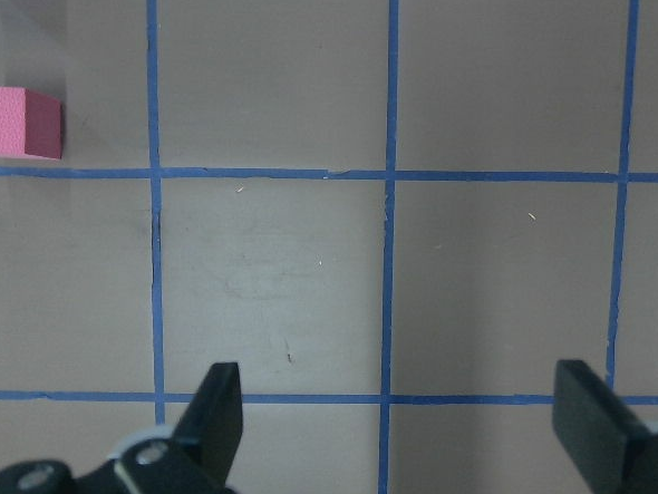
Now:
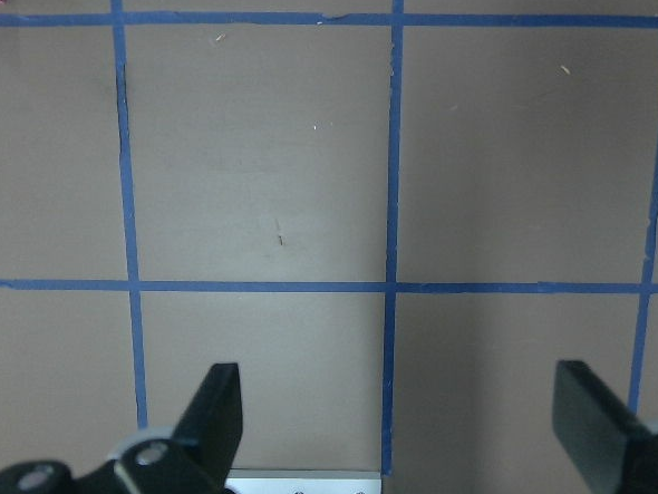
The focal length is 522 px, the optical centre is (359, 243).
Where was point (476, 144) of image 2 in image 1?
[458, 277]
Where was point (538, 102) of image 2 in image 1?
[509, 242]
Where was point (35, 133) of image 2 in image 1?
[79, 266]
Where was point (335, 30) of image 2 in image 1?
[338, 184]
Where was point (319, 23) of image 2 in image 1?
[325, 178]
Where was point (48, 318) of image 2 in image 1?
[81, 425]
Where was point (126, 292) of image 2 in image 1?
[152, 403]
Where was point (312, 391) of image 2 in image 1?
[315, 492]
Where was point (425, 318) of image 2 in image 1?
[415, 426]
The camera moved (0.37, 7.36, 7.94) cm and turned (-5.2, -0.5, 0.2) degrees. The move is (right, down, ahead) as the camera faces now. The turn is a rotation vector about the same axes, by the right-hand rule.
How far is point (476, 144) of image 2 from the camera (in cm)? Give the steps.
Match in image 1: (458, 277)
Lens distortion: small
Without the rotation = (458, 277) rotated by (5.2, 0.5, -0.2) degrees = (463, 229)
Disparity in y = 229 - 144 = 85 px
Pixels from centre = 229 - 243 = -14 px
Depth = (focal length * move down - pixels from centre * move ahead) / disparity = (522 * 7.36 - (-14) * 7.94) / 85 = (3841.92 - (-111.16)) / 85 = 3953.08 / 85 = 46.5 cm
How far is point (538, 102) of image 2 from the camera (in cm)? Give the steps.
Match in image 1: (509, 242)
Lens distortion: small
Without the rotation = (509, 242) rotated by (5.2, 0.5, -0.2) degrees = (515, 194)
Disparity in y = 194 - 102 = 92 px
Pixels from centre = 194 - 243 = -49 px
Depth = (focal length * move down - pixels from centre * move ahead) / disparity = (522 * 7.36 - (-49) * 7.94) / 92 = (3841.92 - (-389.06)) / 92 = 4230.98 / 92 = 46.0 cm
